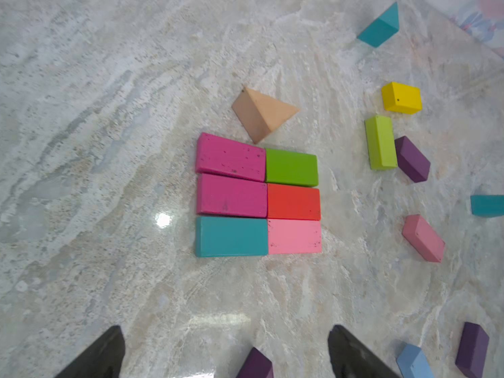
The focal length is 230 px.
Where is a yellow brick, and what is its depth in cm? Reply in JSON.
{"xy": [402, 97], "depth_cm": 29.9}
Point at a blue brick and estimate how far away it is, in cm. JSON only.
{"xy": [384, 27], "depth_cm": 28.5}
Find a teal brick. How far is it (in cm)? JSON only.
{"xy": [227, 236], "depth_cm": 18.0}
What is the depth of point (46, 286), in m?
0.144
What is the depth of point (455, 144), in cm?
36.9
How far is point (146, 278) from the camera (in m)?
0.167
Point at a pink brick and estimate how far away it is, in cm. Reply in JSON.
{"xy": [422, 236], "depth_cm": 27.9}
